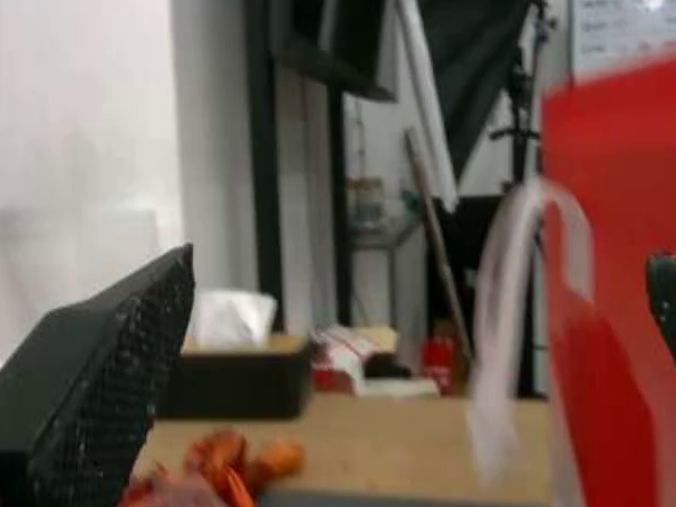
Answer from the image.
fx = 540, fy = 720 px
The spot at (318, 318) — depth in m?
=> 1.46 m
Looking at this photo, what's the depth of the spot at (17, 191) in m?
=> 0.97 m
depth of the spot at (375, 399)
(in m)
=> 0.82 m
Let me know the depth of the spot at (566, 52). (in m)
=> 2.35 m
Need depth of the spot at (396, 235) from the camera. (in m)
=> 1.98 m
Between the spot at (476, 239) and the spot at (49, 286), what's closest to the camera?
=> The spot at (49, 286)
